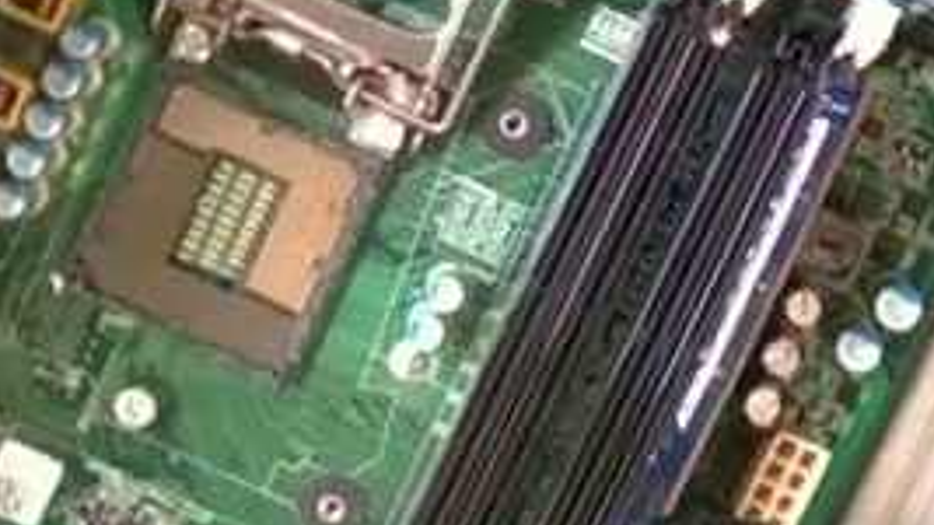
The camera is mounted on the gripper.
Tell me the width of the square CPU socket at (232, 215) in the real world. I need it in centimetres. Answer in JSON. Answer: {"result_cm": 4}
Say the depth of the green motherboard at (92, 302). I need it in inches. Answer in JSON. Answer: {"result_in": 9}
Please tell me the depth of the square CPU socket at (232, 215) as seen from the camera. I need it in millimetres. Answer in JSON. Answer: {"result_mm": 238}
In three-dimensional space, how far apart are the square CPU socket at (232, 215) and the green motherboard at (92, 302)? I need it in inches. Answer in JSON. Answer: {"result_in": 1}
